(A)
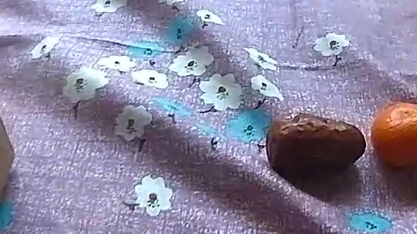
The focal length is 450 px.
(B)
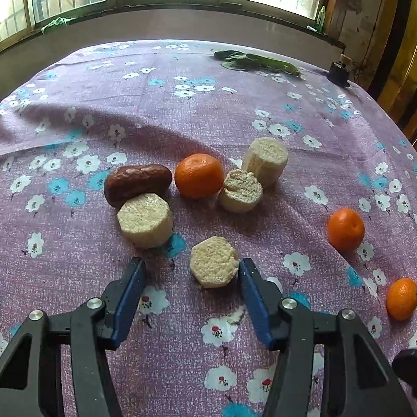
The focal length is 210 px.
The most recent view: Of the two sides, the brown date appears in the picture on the left.
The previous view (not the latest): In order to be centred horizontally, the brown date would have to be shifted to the left.
